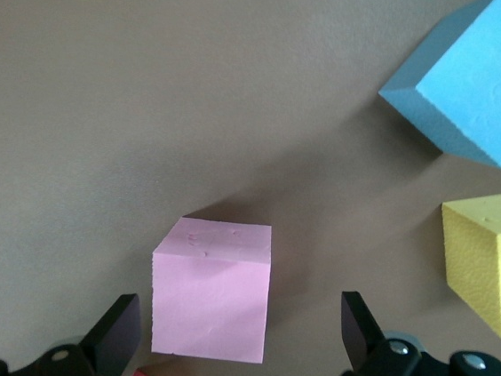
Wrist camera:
A person faces the camera. To push the pink block located at [210, 265] toward the light blue block located at [469, 87], which way should they slide it, their right or left?
Answer:
left
With the photo rotated by one half turn, is the yellow block located at [495, 234] to the left or right of the pink block located at [210, 265]?
Answer:
left
With image rows numbered from the top starting at zero, is the row number of the light blue block located at [469, 87] smaller than that of the pink block located at [210, 265]?
Answer:
yes
Going from the top of the image toward the bottom, which do you get to later: the light blue block located at [469, 87] or the pink block located at [210, 265]?
Answer:
the pink block
